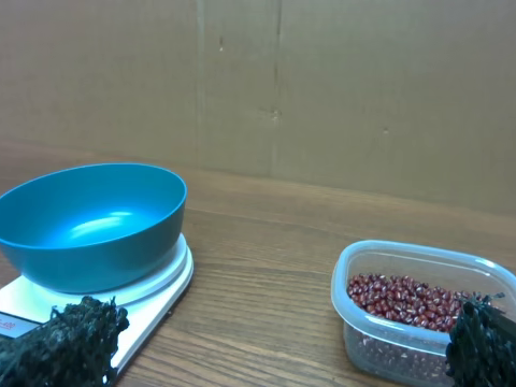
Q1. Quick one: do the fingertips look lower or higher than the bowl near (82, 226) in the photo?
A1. In the photo, the fingertips appear lower than the bowl near (82, 226).

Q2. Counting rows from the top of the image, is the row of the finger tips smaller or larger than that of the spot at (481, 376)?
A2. The row number is smaller for the finger tips.

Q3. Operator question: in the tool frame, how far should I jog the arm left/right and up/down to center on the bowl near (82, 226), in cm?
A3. Go 22.9 centimeters left and 12.3 centimeters down.

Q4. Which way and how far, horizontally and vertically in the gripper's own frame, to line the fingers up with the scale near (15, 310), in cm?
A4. Move 23.9 centimeters left and 14.8 centimeters down.

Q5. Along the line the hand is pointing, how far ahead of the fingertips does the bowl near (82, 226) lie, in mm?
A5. It's 258 millimeters.

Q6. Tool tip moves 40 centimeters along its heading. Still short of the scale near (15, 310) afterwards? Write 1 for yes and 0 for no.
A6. 0

